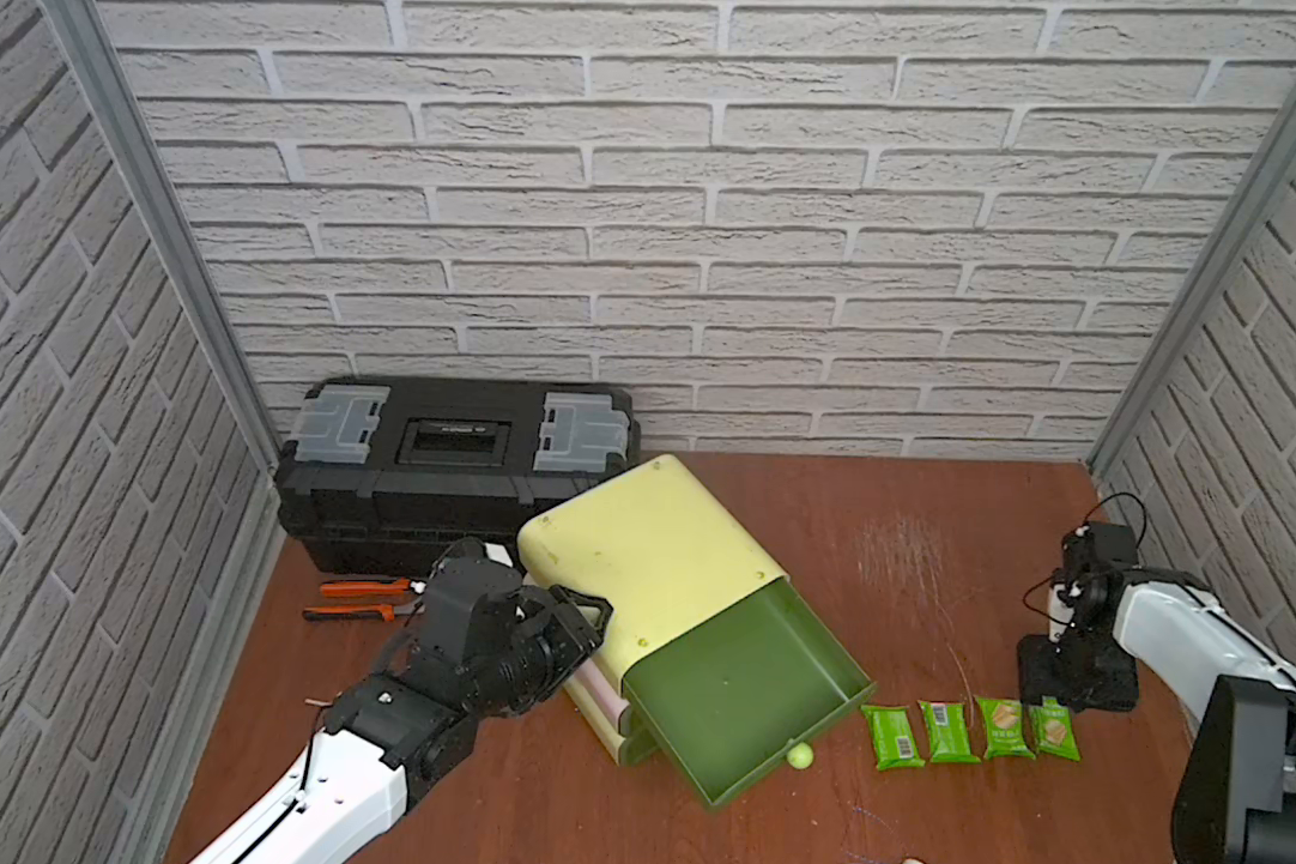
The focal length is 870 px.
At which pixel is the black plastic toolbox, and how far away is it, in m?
(373, 476), 0.972 m
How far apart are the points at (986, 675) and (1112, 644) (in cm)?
33.3
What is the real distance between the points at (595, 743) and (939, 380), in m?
0.665
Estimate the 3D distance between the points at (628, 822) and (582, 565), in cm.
28.3
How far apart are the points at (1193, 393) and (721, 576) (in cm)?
68.8
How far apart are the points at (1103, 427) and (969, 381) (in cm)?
22.0
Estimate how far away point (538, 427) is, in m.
1.015
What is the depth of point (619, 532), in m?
0.862
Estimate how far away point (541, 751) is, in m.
0.956
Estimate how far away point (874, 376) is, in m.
1.164
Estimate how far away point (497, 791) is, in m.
0.932
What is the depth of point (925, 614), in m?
1.076
